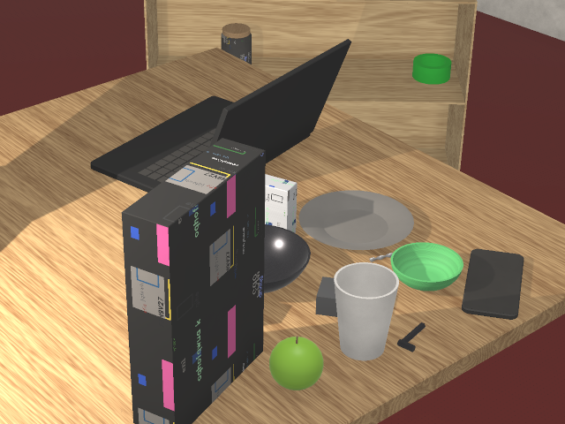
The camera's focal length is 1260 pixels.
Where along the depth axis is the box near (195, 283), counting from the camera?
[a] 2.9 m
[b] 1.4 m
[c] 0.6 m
b

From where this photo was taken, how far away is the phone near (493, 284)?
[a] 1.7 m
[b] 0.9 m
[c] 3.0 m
a

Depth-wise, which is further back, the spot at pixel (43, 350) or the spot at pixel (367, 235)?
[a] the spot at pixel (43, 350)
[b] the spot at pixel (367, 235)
b

